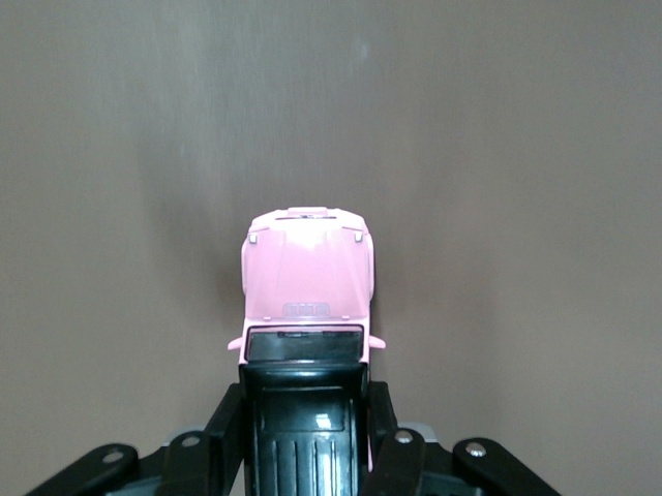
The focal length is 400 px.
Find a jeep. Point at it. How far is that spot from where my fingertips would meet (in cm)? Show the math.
Where the fingertips would meet: pixel (309, 403), depth ~ 16.4 cm
Jeep: pixel (307, 280), depth ~ 14.7 cm
Ahead = object depth - fingertip depth = 14.7 - 16.4 = -1.7 cm
Right of the fingertips ~ 0.1 cm
Down from the fingertips ~ -5.2 cm
Total distance = sqrt(ahead**2 + right**2 + down**2) = sqrt((-1.7)**2 + 0.1**2 + (-5.2)**2) = 5.5 cm
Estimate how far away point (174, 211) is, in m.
0.17
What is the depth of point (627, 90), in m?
0.18
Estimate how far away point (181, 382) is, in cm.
17.8
